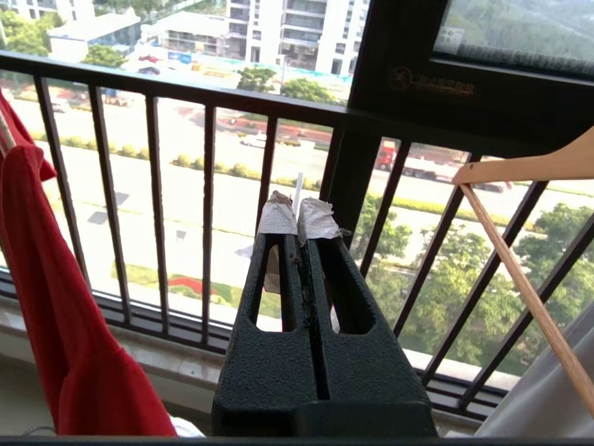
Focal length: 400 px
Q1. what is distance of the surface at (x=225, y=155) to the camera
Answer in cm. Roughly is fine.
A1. Approximately 85 centimeters.

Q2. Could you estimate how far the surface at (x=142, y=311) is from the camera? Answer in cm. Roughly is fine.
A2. 115 centimeters from the camera.

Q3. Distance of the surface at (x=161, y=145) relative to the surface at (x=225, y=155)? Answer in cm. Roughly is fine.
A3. Estimated: 14 centimeters.

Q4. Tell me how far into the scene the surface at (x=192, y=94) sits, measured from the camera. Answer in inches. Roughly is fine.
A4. 29 inches, roughly.

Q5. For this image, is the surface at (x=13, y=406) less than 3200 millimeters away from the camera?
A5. yes

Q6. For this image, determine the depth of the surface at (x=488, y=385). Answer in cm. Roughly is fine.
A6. Looks like 107 centimeters.

